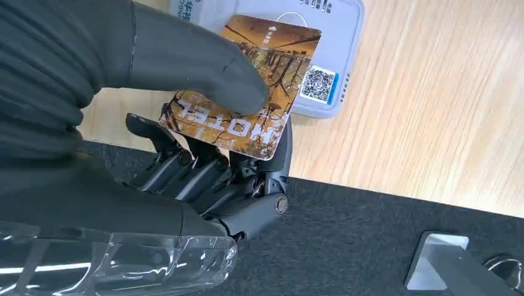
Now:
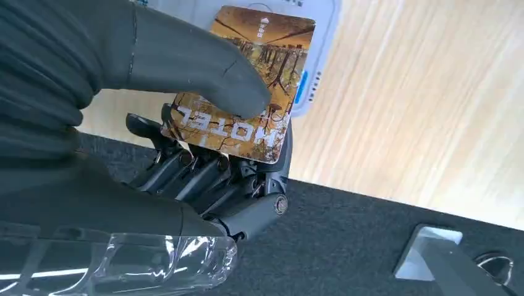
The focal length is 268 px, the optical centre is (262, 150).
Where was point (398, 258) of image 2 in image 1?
[408, 268]
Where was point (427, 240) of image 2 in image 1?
[435, 247]
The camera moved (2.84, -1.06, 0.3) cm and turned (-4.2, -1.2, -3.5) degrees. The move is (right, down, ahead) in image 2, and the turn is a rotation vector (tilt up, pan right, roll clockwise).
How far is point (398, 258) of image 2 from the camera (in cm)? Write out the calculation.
Match in image 1: (408, 268)
Lens distortion: small
Corrected for the turn = (408, 268) rotated by (4.2, 1.2, 3.5) degrees = (404, 255)
Disparity in x = 404 - 398 = 6 px, too small to triangulate
Depth ≈ 129.6 cm
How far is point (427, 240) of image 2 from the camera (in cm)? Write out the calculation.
Match in image 1: (435, 247)
Lens distortion: small
Corrected for the turn = (435, 247) rotated by (4.2, 1.2, 3.5) degrees = (433, 237)
Disparity in x = 433 - 427 = 6 px, too small to triangulate
Depth ≈ 124.1 cm
